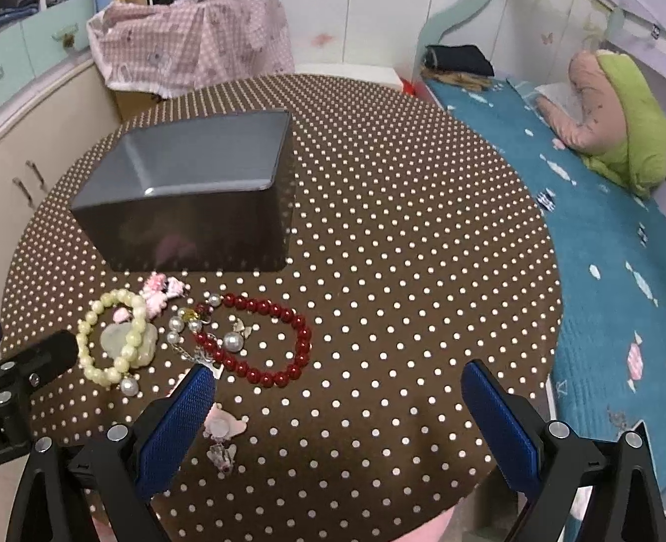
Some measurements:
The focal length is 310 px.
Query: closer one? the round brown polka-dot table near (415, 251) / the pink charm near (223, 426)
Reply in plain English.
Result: The pink charm is the nearer one.
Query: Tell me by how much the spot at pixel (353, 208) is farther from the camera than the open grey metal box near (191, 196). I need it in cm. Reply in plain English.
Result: My estimate is 9.3 centimeters.
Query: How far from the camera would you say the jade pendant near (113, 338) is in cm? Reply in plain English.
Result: The depth is 15.7 centimeters.
